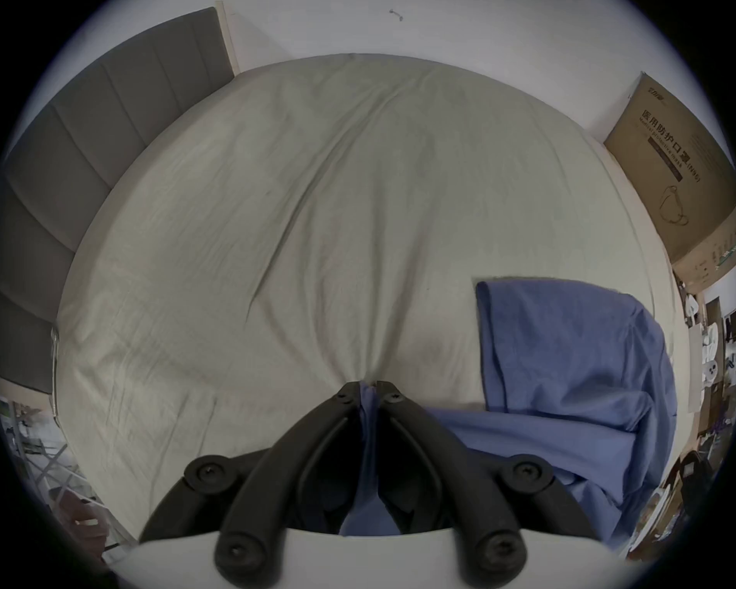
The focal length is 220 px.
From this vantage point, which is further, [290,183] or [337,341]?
[290,183]

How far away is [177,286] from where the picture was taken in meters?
0.131

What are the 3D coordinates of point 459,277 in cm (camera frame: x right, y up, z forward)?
(6.0, 1.1, 13.7)

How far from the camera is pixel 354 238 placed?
145 mm

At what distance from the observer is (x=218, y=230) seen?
0.149 m

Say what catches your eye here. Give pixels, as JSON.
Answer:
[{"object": "grey padded headboard", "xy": [77, 158]}, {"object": "shirt", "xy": [559, 378]}]

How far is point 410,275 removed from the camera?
0.136 meters

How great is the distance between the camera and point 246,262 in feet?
0.453

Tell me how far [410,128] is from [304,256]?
0.646 feet

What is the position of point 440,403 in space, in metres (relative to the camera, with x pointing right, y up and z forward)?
(0.041, -0.062, 0.110)

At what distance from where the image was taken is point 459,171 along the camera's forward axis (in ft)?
0.575

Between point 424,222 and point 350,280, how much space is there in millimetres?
69

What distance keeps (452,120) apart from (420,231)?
0.213m

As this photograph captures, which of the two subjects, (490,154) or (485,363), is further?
(490,154)

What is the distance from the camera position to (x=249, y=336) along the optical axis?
0.121m

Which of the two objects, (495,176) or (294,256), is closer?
(294,256)

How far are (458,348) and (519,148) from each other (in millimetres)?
286

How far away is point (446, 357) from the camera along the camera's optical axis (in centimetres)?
11.9
